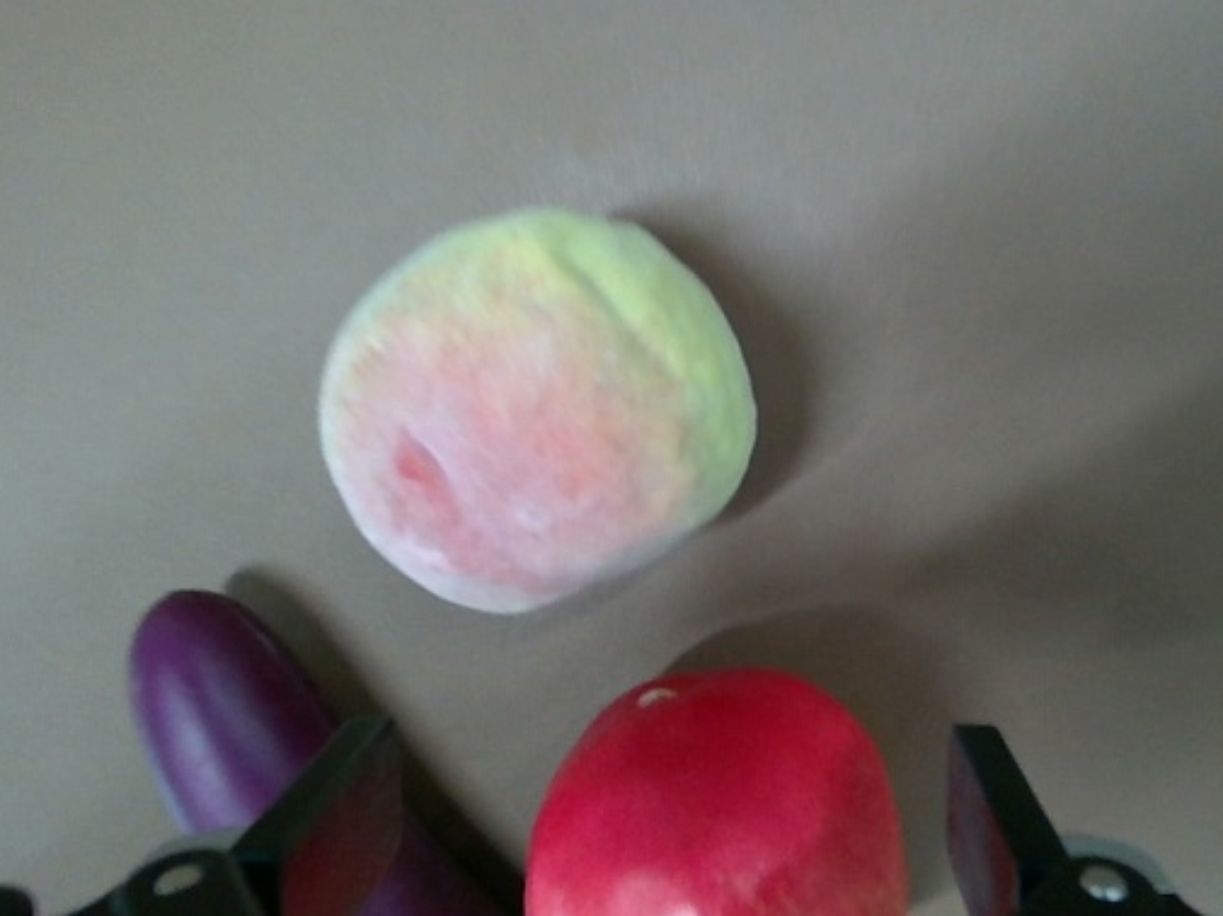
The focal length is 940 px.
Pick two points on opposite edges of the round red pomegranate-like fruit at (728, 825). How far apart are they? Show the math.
Real size ≈ 6.7 cm
Edges: (534, 825), (899, 825)
Size in pixels = 899 - 534 = 365 px
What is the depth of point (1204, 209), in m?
0.187
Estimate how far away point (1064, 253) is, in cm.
19.3
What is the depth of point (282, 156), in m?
0.220
